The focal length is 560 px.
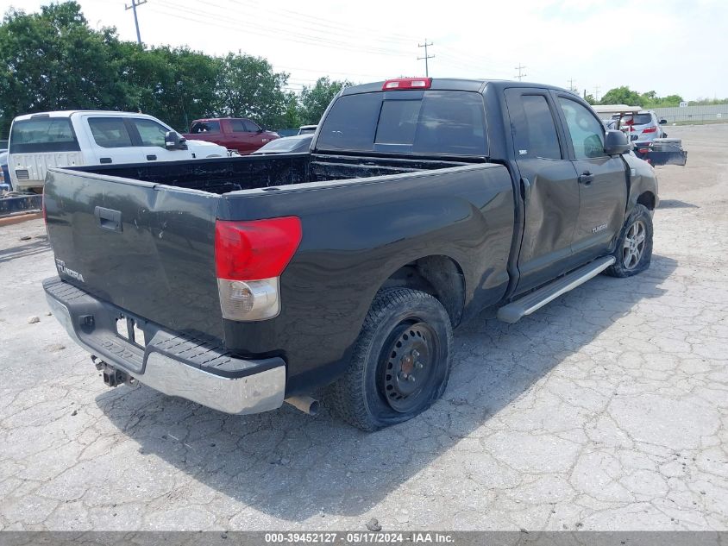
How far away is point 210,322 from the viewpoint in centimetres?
260

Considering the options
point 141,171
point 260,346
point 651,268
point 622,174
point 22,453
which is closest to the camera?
point 260,346

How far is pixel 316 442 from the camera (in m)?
3.25

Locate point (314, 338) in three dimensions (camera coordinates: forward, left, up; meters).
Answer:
(2.70, 0.24, -0.32)

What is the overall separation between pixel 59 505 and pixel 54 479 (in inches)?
9.7

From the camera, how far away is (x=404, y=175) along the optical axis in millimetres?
3096

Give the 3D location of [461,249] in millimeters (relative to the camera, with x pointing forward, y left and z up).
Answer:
(3446, -597, 143)

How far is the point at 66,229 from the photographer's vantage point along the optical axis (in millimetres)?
3311

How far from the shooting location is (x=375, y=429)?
3.26 m

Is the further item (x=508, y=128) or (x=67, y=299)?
(x=508, y=128)

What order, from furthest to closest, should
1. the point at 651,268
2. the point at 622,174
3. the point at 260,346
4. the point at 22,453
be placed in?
the point at 651,268
the point at 622,174
the point at 22,453
the point at 260,346

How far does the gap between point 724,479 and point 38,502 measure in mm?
3421

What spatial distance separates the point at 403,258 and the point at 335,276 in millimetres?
510

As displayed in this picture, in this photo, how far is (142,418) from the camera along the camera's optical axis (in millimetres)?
3524

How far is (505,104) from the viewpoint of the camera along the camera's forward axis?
13.2 feet

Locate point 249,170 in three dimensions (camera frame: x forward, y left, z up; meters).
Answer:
(4.71, 0.96, 0.86)

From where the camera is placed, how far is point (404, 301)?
10.3 ft

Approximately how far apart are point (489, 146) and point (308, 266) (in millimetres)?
1934

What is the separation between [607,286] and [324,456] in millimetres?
4022

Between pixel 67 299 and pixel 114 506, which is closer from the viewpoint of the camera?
pixel 114 506

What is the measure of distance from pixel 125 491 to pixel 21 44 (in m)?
29.2

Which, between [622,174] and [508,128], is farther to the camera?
[622,174]

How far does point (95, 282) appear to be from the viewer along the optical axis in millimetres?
3233
